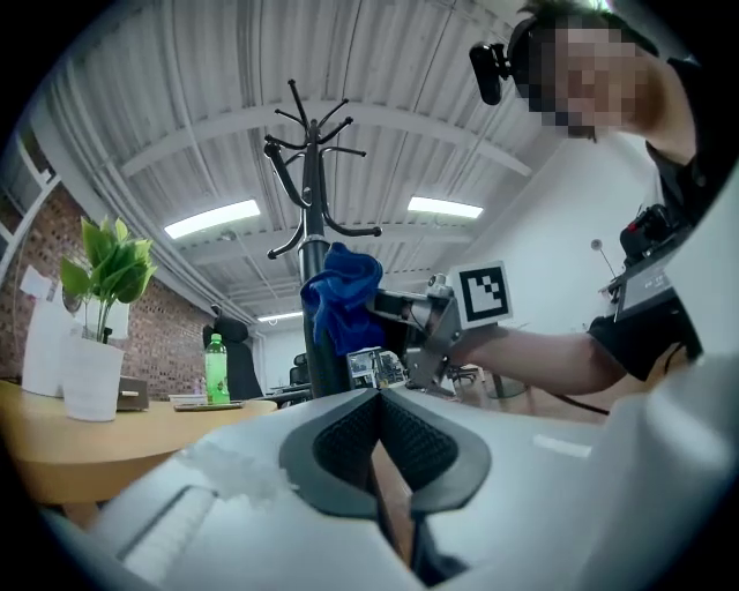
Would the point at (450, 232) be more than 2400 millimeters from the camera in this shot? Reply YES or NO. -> YES
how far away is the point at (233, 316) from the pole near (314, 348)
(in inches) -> 188.8 inches
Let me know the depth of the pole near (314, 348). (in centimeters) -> 18.2 centimeters
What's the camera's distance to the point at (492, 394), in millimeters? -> 1873 millimeters
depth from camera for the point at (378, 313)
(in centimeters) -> 18.8 centimeters
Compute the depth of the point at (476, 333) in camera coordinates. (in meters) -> 0.178 meters
